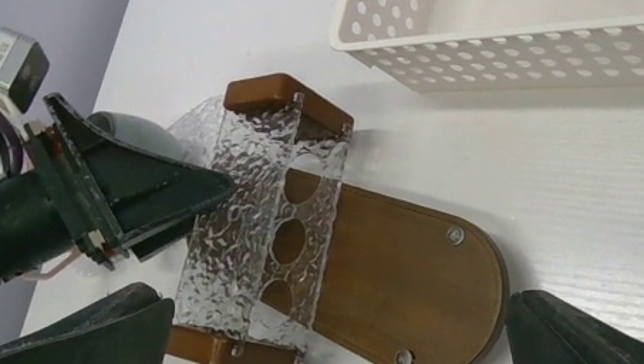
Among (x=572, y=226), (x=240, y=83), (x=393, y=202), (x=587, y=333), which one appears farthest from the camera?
(x=240, y=83)

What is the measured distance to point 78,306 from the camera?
67.2cm

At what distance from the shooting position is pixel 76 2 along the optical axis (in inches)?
32.54

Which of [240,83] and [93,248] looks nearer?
[93,248]

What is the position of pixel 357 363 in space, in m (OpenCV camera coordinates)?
(0.024, 0.122, 0.404)

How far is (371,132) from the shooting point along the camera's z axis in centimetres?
46.5

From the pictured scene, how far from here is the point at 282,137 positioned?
1.335 feet

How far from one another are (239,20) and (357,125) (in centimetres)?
22.6

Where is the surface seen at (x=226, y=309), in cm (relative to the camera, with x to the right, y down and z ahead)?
(-5.8, 7.9, 37.7)

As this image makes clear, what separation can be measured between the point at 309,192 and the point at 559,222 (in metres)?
0.174

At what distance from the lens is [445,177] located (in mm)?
407

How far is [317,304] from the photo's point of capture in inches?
16.13

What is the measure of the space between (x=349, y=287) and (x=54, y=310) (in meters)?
0.454

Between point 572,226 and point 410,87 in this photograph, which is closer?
point 572,226

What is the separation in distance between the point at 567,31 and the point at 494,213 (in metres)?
0.123

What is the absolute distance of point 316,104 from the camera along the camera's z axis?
0.424m

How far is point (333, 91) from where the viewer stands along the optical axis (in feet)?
1.662

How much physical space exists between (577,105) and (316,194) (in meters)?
0.182

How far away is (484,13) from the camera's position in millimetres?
428

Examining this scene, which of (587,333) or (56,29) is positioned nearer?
(587,333)

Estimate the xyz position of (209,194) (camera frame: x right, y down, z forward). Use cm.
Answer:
(-6.8, 0.8, 37.9)

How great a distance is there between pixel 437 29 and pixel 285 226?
181 millimetres

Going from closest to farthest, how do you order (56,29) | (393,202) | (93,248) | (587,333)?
(587,333) < (93,248) < (393,202) < (56,29)
